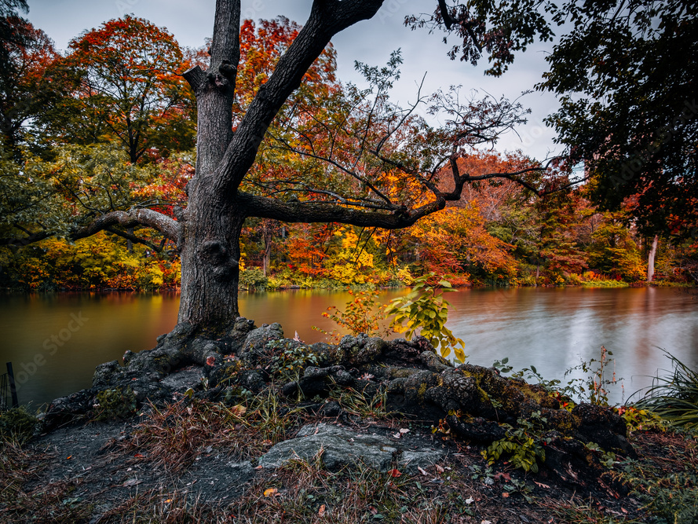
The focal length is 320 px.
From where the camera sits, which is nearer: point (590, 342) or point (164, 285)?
point (590, 342)

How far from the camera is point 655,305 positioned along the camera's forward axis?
1284 centimetres

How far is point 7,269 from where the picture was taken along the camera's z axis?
34.3ft

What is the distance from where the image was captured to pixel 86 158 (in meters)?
8.23

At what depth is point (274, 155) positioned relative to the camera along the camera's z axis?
17.1ft

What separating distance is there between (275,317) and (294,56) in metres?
7.10

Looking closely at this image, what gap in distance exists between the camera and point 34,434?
2.23m

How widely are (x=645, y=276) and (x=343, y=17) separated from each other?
2639 cm

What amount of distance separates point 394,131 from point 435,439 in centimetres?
390

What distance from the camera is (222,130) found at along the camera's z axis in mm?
4105

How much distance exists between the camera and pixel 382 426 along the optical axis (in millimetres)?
2130

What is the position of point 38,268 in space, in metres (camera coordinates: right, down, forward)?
(-11.13, 0.23, 11.01)

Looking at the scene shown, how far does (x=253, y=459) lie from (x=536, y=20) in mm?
5415

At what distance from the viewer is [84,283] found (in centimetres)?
1220

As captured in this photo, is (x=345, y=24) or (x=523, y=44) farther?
(x=523, y=44)

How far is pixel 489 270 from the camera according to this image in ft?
61.6

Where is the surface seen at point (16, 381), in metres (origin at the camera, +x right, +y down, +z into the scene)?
(-5.27, 1.89, 4.84)

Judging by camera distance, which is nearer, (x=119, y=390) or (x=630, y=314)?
(x=119, y=390)

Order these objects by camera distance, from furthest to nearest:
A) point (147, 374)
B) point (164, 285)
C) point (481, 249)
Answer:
1. point (481, 249)
2. point (164, 285)
3. point (147, 374)

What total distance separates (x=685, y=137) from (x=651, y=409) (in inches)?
115

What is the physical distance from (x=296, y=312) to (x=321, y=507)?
8740 mm

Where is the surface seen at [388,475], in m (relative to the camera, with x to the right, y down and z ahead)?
(0.19, 1.06, 1.57)

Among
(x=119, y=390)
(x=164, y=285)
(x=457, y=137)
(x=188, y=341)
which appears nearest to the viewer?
(x=119, y=390)
